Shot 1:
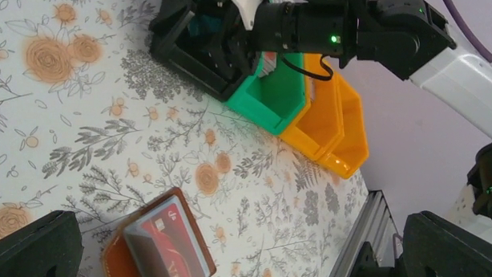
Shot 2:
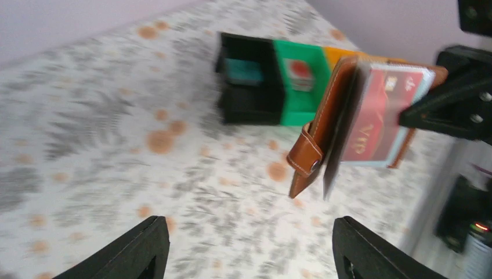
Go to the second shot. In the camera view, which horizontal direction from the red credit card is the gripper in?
left
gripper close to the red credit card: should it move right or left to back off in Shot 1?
right
